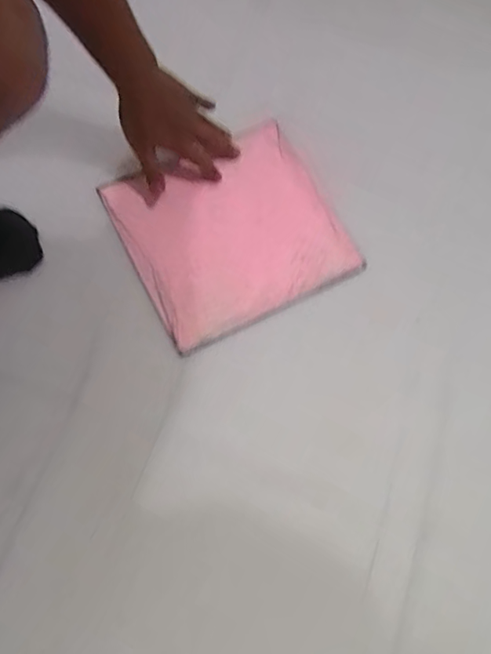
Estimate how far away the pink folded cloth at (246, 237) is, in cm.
61.9
